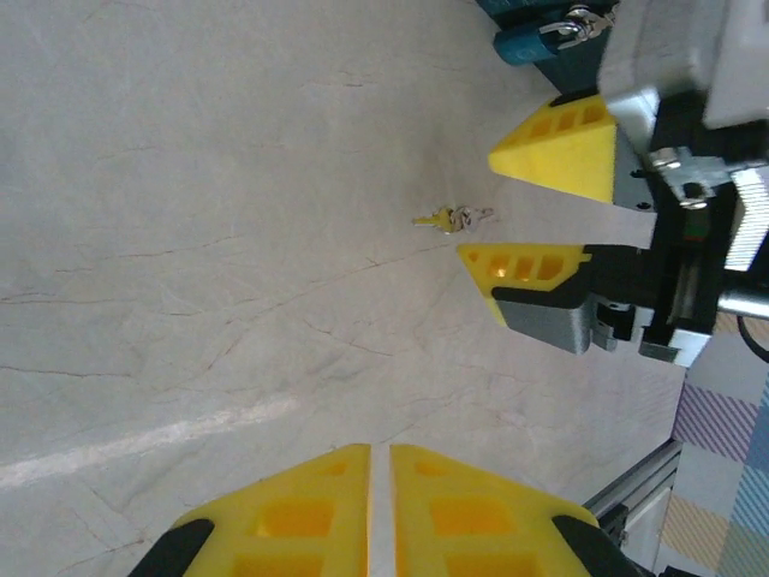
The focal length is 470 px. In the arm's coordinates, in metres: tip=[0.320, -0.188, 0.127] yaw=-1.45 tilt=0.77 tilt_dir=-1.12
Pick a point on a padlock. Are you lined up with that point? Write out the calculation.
Padlock: pixel (531, 45)
Spot straight below the gripper: (178, 339)
Error right in the picture ≈ 0.176 m
Error up in the picture ≈ 0.122 m
Picture right, in the arm's axes = (cos(yaw), sin(yaw)) = (cos(-1.45), sin(-1.45)) = (0.121, -0.993)
Picture up, in the arm's axes = (-sin(yaw), cos(yaw)) = (0.993, 0.121)
Move = error right * picture right + error up * picture up = 0.176 * (0.121, -0.993) + 0.122 * (0.993, 0.121) = (0.142, -0.160) m
Target = tip + move = (0.320, -0.188) + (0.142, -0.160) = (0.462, -0.348) m
Length of the move = sqrt(0.142^2 + (-0.160)^2) = 0.214 m
Lined up (within 0.02 m)? 0.214 >= 0.02, so no
